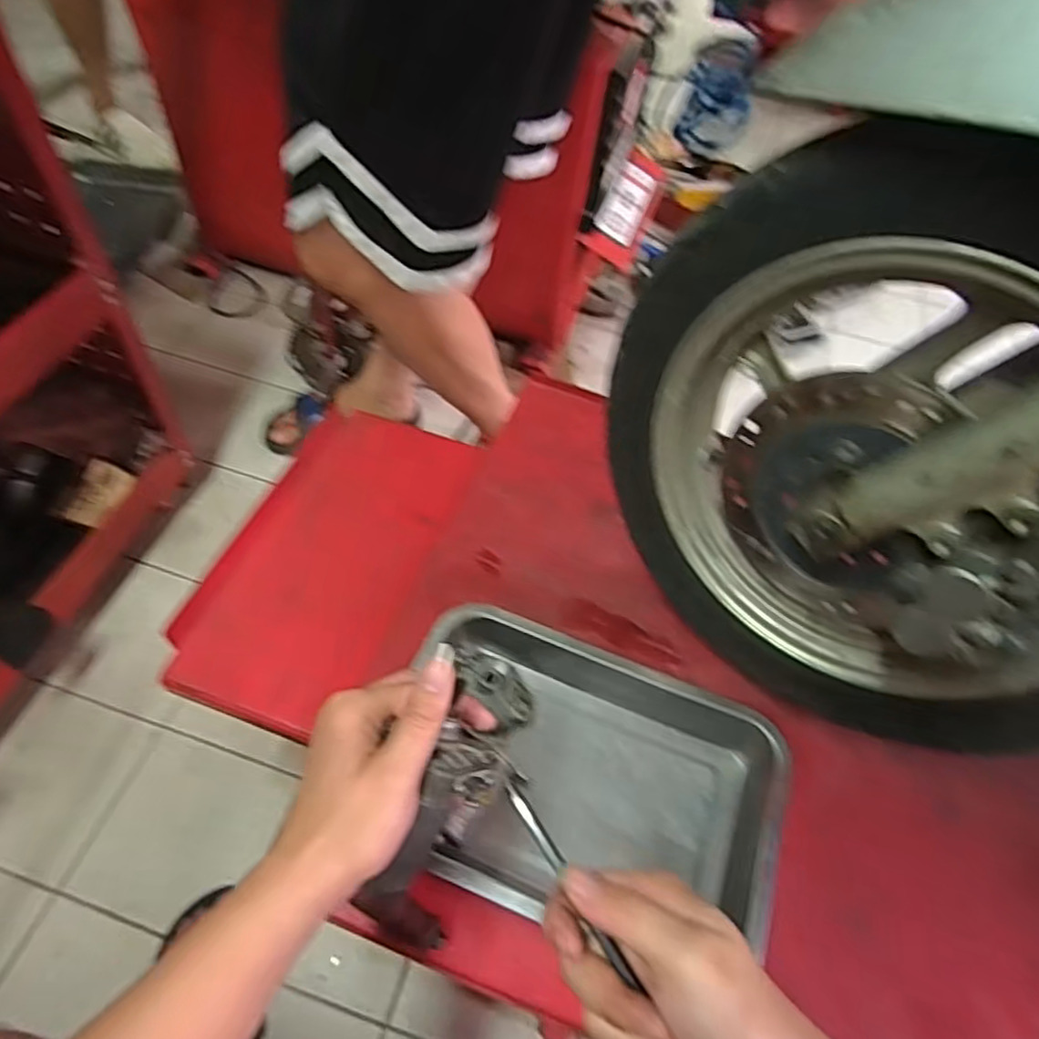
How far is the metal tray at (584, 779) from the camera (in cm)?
55.7
